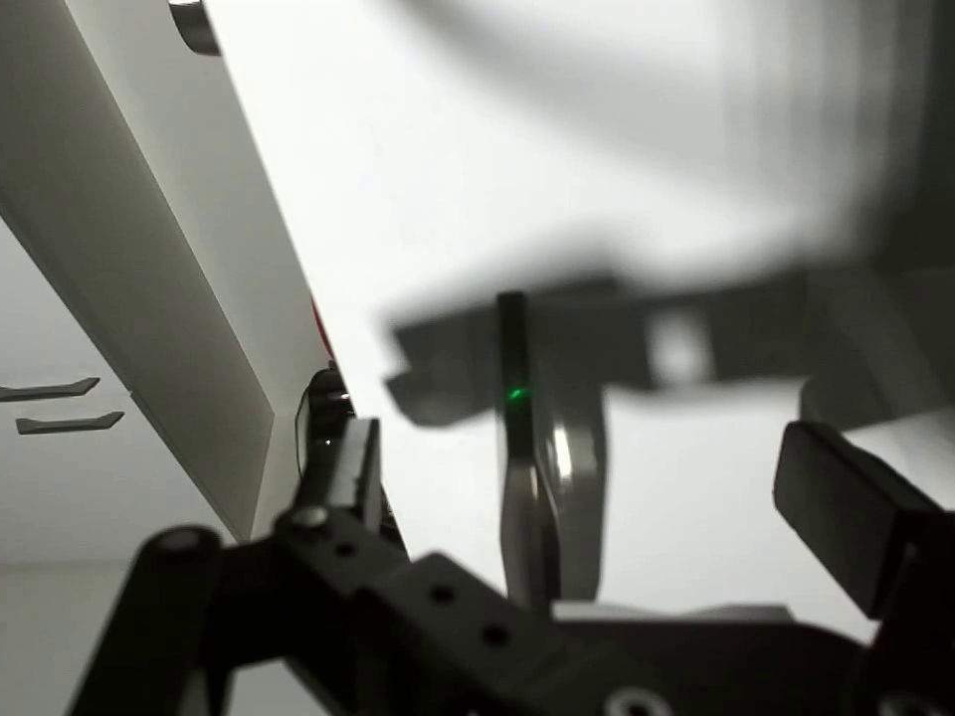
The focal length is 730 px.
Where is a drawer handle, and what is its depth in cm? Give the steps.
Location: (85, 424)
Edge pixels: (17, 427), (118, 419)
Size in the image = sqrt((118 - 17)**2 + (427 - 419)**2) = 101 px
Real size ~ 15.2 cm
Distance = focal length * real size / size in the image = 730 * 15.2 / 101 = 109.9 cm
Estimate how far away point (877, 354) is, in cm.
15.9
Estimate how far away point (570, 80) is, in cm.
12.0
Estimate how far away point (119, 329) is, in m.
1.01
